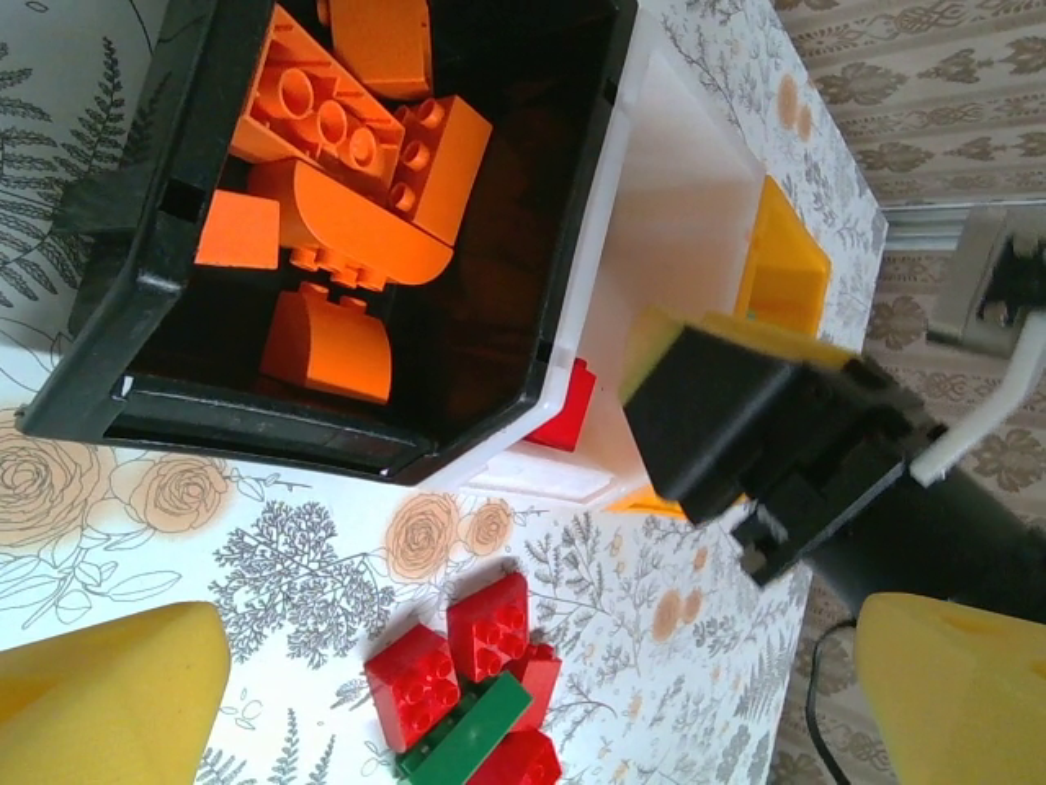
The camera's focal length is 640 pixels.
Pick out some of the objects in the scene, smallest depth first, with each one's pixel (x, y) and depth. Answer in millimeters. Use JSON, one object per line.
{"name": "orange toy block", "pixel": [239, 231], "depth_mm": 170}
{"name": "orange toy block", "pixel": [301, 103], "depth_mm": 179}
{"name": "orange toy block", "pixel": [329, 226], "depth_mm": 190}
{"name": "black plastic bin", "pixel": [165, 350], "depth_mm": 191}
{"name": "orange toy block", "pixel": [314, 342], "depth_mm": 196}
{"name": "orange toy block", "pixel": [386, 44], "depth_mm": 202}
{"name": "orange toy block", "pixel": [445, 143], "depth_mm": 215}
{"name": "red toy block", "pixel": [414, 684], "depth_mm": 259}
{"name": "green toy block", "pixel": [458, 746], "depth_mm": 278}
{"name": "red toy block", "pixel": [561, 432], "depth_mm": 287}
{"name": "red toy block", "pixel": [487, 630], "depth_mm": 289}
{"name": "white plastic bin", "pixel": [670, 215], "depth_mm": 320}
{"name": "red toy block", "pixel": [538, 671], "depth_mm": 333}
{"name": "yellow plastic bin", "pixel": [786, 275], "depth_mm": 392}

